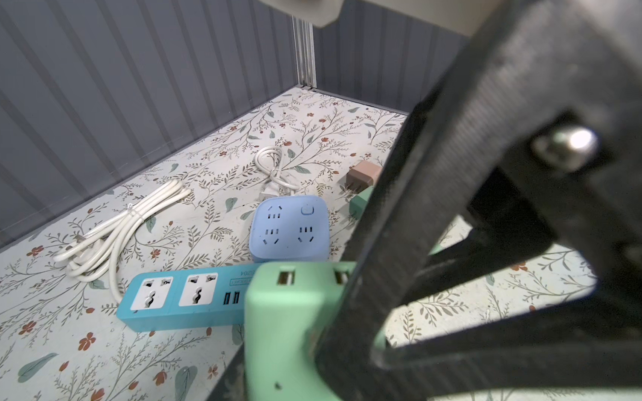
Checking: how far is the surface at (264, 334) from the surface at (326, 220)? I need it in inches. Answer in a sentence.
Measured point to point, the surface at (264, 334) and the surface at (326, 220) are 9.9 inches apart.
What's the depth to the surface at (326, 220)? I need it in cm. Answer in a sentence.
Looking through the camera, the surface at (326, 220) is about 31.7 centimeters away.
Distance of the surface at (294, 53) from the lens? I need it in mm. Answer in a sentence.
The surface at (294, 53) appears at a camera distance of 714 millimeters.
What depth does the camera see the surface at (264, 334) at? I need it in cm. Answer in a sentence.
The camera is separated from the surface at (264, 334) by 6.8 centimeters.
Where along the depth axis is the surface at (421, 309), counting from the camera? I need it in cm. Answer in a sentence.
The surface at (421, 309) is at a depth of 26.5 centimeters.
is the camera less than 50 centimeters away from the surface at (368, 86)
no
